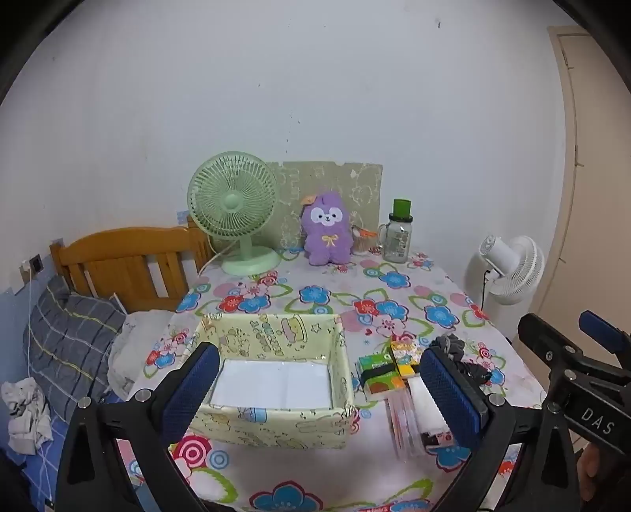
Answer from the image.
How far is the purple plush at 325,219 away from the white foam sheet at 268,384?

49.2 cm

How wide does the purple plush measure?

13.0 cm

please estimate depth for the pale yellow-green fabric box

34.3 cm

